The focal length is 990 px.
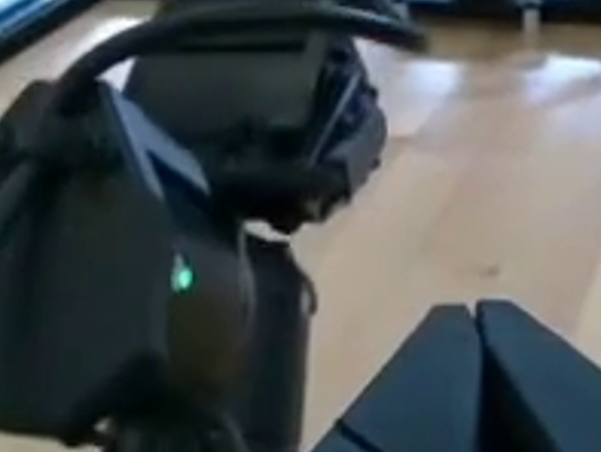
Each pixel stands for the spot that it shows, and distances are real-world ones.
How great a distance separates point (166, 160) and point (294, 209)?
5.9 centimetres

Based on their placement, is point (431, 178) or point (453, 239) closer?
point (453, 239)

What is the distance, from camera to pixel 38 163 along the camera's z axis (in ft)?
0.74

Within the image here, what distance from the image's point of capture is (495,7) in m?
0.76

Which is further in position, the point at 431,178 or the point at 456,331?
the point at 431,178

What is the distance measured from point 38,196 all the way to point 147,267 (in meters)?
0.03

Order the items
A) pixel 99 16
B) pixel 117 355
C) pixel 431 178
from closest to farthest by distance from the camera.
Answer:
pixel 117 355
pixel 431 178
pixel 99 16

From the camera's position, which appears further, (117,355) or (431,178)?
(431,178)

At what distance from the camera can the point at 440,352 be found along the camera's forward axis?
9.0 centimetres

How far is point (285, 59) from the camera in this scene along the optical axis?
302 millimetres

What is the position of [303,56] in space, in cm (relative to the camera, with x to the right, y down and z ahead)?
(0.1, -5.2, 30.1)

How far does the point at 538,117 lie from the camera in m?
0.63

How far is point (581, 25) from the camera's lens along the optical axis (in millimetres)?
740

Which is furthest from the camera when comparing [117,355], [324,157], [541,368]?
[324,157]

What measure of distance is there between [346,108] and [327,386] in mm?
185

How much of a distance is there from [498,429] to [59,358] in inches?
5.63

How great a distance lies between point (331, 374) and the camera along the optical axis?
456 millimetres

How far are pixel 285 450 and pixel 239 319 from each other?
0.171 ft

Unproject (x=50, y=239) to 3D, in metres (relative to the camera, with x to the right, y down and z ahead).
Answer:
(-0.055, 0.003, 0.221)

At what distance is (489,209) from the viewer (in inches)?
21.60

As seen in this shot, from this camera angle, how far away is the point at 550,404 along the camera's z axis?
78 millimetres

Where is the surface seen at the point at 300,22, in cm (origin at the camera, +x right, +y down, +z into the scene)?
(0.0, -6.3, 30.3)

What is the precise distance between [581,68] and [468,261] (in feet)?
0.79
